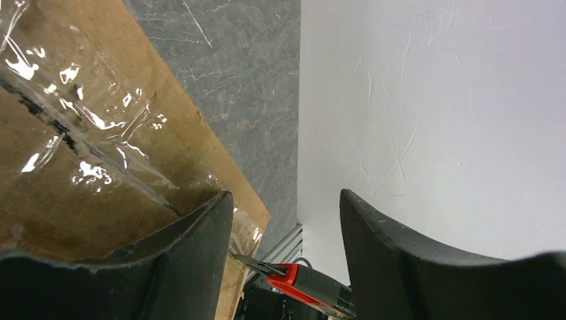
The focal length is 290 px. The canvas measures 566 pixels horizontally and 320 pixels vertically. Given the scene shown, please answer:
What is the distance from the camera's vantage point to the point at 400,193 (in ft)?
2.215

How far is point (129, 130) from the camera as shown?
113mm

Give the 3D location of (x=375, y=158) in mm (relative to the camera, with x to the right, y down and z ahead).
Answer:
(208, -6, 685)

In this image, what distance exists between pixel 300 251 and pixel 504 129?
0.553m

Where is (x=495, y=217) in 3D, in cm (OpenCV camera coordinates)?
(44.3, 12.0, 60.9)

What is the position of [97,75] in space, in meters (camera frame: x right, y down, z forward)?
(-0.065, -0.029, 0.098)

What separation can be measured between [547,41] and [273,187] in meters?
0.588

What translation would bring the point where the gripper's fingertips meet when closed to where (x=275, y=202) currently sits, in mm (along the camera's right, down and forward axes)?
(-24, 70, 467)

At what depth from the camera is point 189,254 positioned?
0.085 meters

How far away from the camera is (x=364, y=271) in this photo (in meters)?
0.100

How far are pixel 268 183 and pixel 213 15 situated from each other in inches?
12.36

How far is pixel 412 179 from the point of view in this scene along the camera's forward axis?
0.660 m

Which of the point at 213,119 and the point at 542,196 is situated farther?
the point at 542,196

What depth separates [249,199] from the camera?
0.172 m

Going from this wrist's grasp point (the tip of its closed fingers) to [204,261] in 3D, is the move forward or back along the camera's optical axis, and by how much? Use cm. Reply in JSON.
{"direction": "back", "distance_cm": 4.9}

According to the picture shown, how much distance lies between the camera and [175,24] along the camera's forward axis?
1.052ft

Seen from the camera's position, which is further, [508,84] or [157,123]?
[508,84]

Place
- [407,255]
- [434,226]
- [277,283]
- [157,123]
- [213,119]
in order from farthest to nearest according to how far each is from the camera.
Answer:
1. [434,226]
2. [213,119]
3. [277,283]
4. [157,123]
5. [407,255]

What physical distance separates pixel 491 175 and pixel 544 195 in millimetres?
98

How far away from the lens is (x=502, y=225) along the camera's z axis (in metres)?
0.607

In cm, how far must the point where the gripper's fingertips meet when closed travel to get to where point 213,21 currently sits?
32.4

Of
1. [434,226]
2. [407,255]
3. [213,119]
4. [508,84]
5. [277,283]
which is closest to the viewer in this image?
[407,255]

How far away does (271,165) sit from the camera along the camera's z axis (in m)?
0.584

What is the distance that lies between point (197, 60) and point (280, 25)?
0.926ft

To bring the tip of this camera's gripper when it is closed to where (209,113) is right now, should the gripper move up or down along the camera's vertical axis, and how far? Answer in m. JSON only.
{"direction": "up", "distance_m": 0.083}

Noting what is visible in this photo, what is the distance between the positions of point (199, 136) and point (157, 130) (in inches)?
0.84

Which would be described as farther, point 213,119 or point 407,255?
point 213,119
